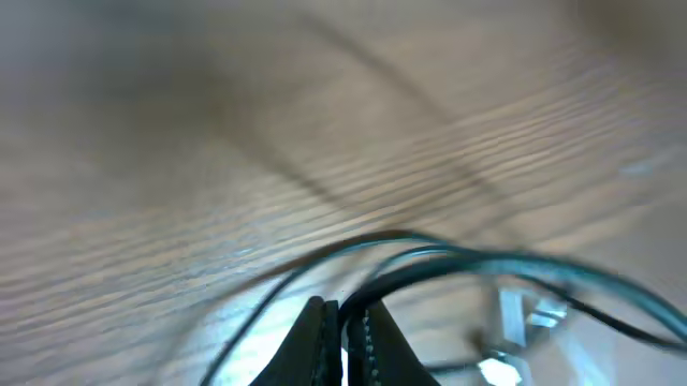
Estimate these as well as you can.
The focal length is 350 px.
**In this picture, how far from the camera is the spot at column 147, row 367? Use inches. Tell me briefly.**
Maybe 6.9 in.

**Distance from the spot at column 147, row 367 to the spot at column 205, row 29? Use inches. Tell me briefly.**
Looks like 7.1 in.

**Say the depth of the spot at column 428, row 59. Use inches. Tell me briefly.**
Roughly 9.0 in from the viewpoint.

**I'm checking: the spot at column 596, row 151 further than 30 in from the camera? True or false?**
False

